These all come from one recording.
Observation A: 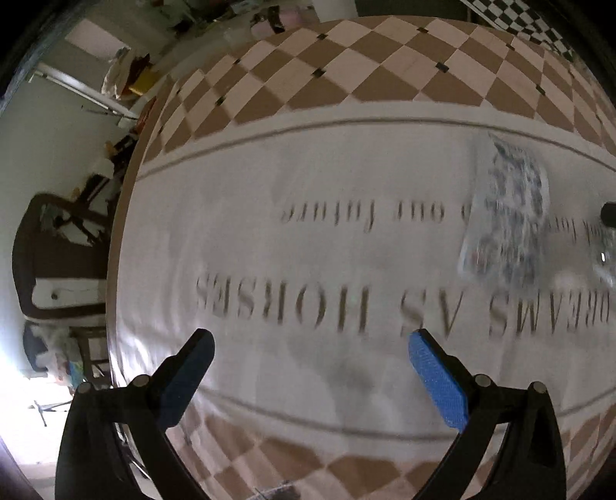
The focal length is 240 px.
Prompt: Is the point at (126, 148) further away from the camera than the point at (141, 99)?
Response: No

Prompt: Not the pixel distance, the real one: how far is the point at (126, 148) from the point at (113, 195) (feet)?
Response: About 1.4 feet

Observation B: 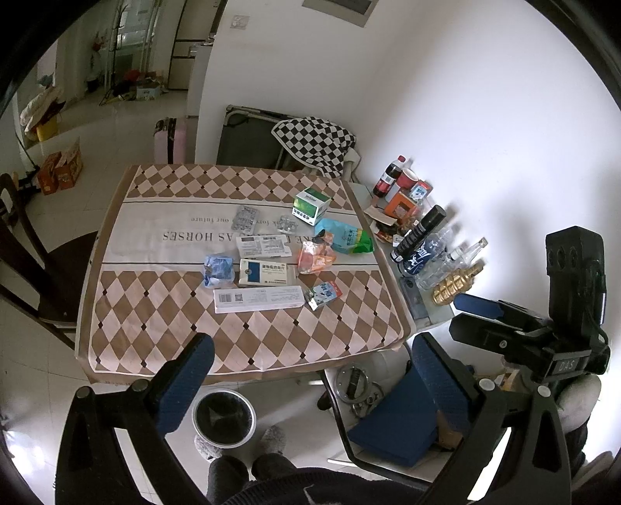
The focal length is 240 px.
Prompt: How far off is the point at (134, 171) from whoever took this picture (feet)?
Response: About 1.5 feet

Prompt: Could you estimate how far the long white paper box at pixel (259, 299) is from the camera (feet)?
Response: About 1.4 feet

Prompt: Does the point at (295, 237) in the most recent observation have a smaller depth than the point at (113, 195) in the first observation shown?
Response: Yes

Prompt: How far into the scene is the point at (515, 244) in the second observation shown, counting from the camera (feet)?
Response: About 1.9 feet

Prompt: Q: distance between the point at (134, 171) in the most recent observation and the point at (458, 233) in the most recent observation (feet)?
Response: About 3.7 feet

